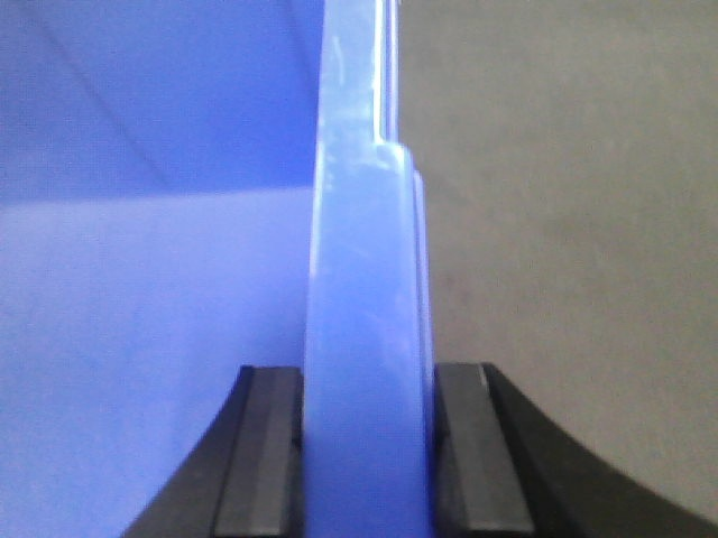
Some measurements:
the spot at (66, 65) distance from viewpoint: 25 cm
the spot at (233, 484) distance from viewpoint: 8 cm
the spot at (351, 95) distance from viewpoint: 13 cm
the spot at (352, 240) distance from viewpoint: 11 cm
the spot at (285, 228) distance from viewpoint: 32 cm
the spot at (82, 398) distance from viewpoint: 29 cm
